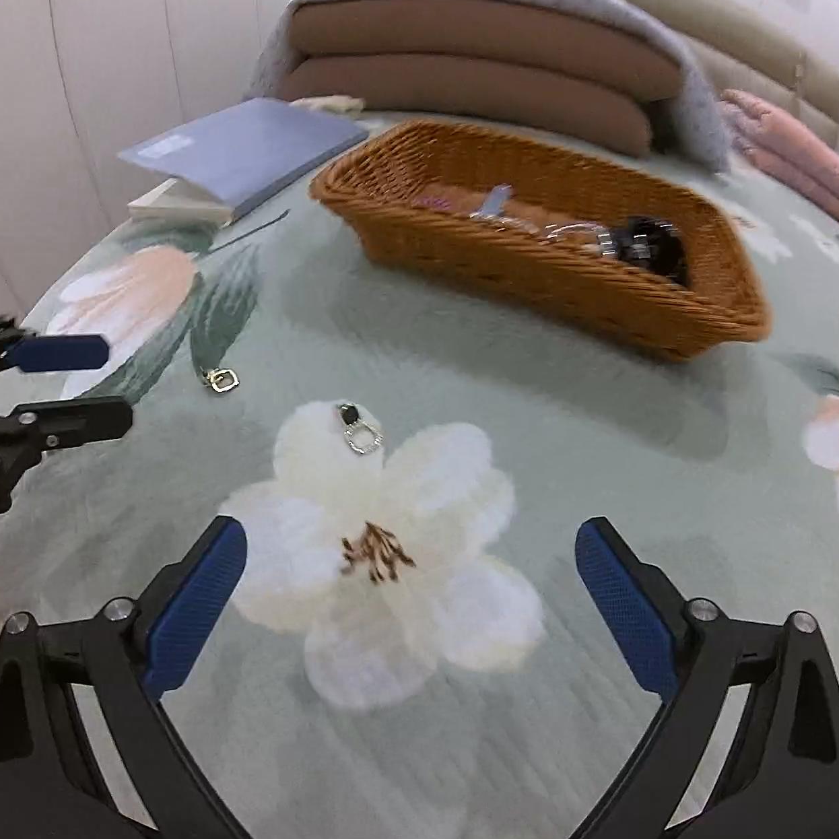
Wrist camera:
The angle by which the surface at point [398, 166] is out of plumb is 21 deg.
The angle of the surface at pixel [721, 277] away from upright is 21 deg.
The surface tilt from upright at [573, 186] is 20 deg.
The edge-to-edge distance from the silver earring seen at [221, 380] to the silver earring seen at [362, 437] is 6.2 cm.
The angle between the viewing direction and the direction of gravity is 34 deg.
